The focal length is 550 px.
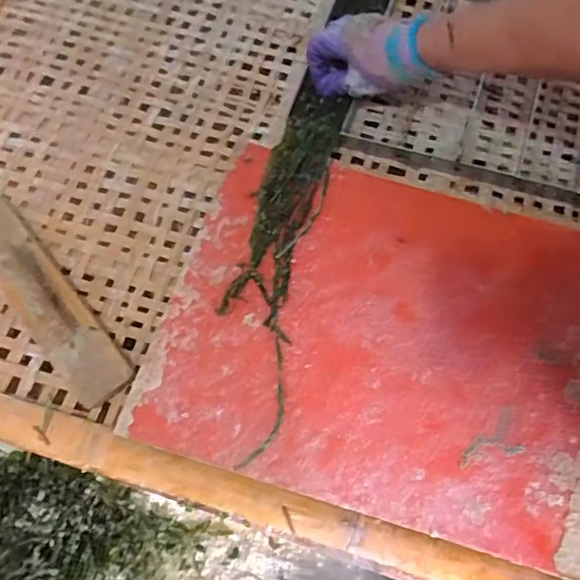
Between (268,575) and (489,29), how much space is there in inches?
20.38

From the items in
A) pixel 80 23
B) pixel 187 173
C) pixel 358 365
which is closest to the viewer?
pixel 358 365

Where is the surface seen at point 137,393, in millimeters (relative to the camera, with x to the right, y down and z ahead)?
(-129, 90, 486)

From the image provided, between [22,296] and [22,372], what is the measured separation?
76 millimetres

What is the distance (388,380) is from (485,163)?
27.2 centimetres

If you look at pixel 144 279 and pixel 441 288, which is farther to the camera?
pixel 144 279

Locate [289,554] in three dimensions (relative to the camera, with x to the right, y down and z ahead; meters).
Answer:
(-0.001, 0.256, 0.516)

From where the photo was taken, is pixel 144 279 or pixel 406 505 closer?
pixel 406 505

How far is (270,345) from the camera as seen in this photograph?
0.490 m

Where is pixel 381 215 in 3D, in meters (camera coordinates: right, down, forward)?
(0.090, -0.070, 0.539)

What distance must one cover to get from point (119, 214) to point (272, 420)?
266mm

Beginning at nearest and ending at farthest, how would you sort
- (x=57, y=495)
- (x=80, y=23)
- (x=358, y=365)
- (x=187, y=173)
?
(x=358, y=365)
(x=57, y=495)
(x=187, y=173)
(x=80, y=23)

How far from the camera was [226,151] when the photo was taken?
0.608 metres

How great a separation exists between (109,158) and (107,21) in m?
0.200

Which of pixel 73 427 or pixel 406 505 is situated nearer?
pixel 406 505

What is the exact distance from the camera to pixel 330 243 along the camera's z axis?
52.8cm

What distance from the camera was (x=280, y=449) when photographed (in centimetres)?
45.5

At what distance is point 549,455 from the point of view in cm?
43.1

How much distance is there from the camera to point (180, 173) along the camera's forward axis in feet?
1.959

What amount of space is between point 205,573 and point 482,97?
579 millimetres

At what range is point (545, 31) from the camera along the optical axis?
416 mm

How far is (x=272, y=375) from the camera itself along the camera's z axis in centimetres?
48.1

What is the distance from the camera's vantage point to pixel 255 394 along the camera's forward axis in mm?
477
